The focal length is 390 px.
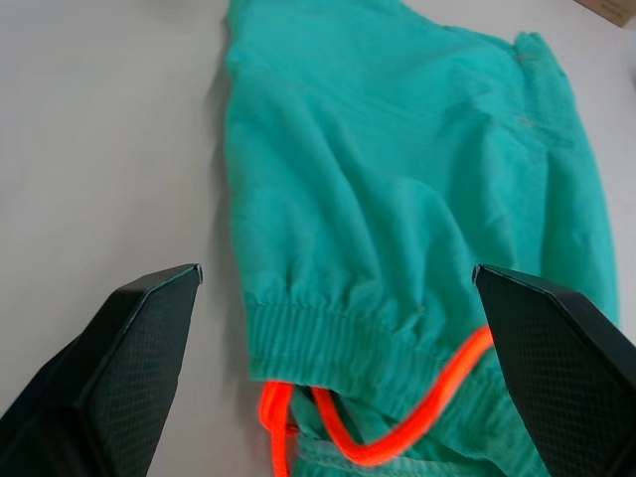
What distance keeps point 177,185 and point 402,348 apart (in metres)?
0.119

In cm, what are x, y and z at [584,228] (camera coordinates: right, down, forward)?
(14.0, -0.4, 20.3)

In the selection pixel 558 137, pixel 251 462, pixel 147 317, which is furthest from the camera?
pixel 558 137

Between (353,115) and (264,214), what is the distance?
10.5 centimetres

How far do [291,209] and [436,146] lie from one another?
117 mm

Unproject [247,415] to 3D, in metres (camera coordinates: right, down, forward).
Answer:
(-0.023, 0.058, 0.125)

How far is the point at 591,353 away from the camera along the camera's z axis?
2.37 inches

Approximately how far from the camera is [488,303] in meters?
0.095

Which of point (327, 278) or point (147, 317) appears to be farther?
point (327, 278)

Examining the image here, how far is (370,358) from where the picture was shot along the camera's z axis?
5.25 inches

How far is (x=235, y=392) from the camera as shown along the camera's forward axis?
128 mm

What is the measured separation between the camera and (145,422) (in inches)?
2.76

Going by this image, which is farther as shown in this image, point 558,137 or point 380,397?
point 558,137

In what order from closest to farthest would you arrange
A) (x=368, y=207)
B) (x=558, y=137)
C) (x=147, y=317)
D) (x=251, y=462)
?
(x=147, y=317) < (x=251, y=462) < (x=368, y=207) < (x=558, y=137)

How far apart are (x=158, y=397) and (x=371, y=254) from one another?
0.094 metres

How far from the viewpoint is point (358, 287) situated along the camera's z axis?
0.143m

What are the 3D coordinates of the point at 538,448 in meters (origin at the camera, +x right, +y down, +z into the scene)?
(0.041, 0.040, 0.072)

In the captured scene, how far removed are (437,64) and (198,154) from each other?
0.188 m

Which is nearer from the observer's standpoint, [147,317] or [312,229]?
[147,317]

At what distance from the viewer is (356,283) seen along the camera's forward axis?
14.4cm

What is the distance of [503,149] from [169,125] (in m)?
0.192

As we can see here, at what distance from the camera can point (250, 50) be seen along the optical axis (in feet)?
0.730

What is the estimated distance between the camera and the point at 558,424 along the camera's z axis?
6.8 centimetres
